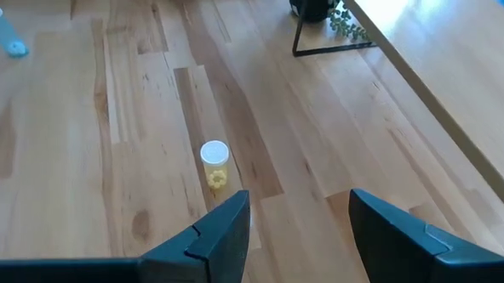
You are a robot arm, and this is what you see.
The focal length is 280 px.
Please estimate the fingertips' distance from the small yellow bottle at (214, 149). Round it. 0.17 m
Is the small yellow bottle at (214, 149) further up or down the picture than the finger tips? up
